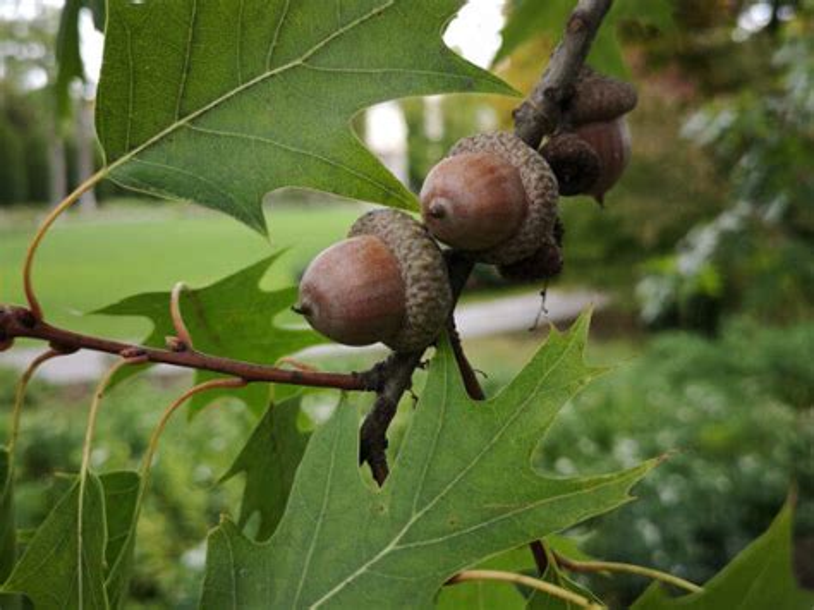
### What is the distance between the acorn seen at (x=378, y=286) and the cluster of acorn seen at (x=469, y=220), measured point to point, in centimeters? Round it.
2

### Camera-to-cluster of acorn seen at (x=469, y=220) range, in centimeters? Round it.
24

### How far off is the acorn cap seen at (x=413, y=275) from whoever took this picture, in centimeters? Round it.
24

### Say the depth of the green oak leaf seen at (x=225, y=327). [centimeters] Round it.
30

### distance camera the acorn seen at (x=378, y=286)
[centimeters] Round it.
24

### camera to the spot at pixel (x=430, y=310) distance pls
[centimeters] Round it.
24

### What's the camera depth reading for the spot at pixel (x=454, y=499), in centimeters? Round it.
22

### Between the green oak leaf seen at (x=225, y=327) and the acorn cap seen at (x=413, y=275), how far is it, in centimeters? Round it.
7

